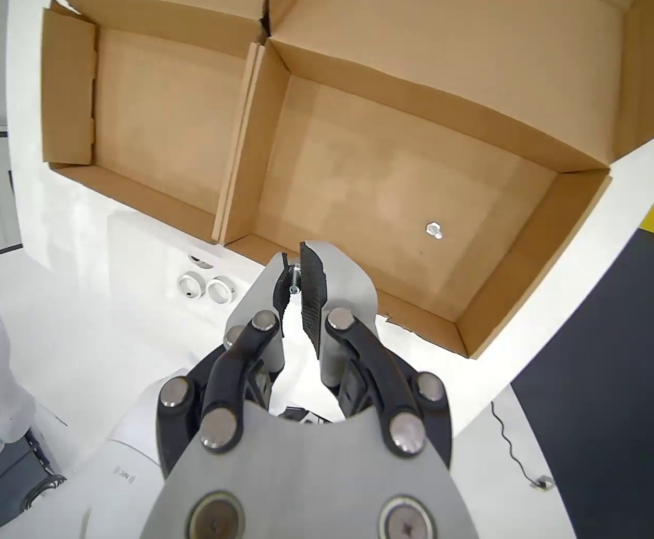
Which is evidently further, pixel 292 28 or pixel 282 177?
pixel 282 177

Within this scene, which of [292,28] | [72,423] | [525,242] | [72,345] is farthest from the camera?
[72,423]

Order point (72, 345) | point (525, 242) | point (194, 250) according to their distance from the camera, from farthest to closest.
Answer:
1. point (72, 345)
2. point (194, 250)
3. point (525, 242)

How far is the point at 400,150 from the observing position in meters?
0.27

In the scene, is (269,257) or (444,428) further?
(269,257)

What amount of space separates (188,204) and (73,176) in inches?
6.48

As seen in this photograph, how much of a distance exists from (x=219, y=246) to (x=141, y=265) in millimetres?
132

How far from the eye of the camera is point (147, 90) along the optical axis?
1.015 ft

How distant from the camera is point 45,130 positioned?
0.30 metres

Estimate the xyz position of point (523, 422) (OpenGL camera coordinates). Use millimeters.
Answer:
(961, -755, -1226)

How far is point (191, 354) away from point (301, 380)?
235 mm

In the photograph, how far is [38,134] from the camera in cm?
38.1

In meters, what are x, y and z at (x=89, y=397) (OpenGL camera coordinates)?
(-2.231, -1.208, -2.184)

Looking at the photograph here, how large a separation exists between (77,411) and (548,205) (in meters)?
3.92

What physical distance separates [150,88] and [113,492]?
0.61 metres

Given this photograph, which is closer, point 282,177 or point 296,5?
point 296,5

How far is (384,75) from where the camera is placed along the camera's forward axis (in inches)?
7.85

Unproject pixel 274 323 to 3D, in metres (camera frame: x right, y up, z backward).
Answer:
(-0.019, -0.019, -0.086)

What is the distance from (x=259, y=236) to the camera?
350 millimetres

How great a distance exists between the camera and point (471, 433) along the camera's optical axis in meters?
1.33

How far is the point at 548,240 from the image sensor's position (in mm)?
231

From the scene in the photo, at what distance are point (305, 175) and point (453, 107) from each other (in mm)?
171

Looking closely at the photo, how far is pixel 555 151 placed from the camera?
0.675 feet
